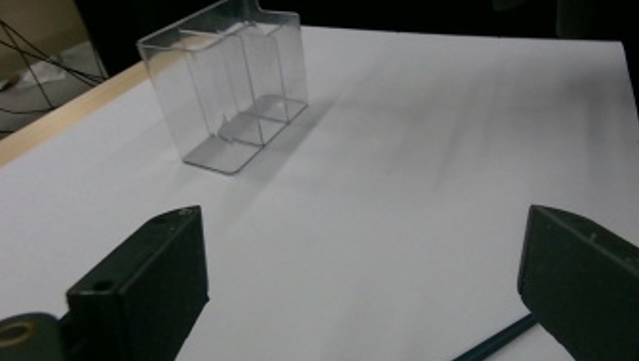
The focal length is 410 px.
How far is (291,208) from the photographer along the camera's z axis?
0.966 feet

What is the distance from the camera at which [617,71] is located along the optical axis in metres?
0.418

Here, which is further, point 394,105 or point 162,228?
point 394,105

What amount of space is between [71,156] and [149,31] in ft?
3.875

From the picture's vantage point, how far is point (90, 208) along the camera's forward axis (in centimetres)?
31.5

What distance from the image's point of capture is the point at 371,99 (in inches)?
16.21

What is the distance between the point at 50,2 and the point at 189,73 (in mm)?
1617

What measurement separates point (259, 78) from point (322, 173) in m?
0.089

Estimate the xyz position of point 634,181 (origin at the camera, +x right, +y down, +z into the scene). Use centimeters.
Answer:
(22.5, 0.1, 28.6)

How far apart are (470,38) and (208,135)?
363 millimetres

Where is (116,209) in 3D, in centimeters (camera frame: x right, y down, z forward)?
(-15.1, 2.2, 31.1)

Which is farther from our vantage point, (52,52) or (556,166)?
(52,52)

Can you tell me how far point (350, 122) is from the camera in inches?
14.99

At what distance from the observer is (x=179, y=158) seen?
35.7cm

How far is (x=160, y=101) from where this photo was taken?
1.032ft

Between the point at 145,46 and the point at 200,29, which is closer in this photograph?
the point at 145,46

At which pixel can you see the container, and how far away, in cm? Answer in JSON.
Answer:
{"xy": [225, 86], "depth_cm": 29.5}

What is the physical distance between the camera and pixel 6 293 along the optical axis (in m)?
0.255
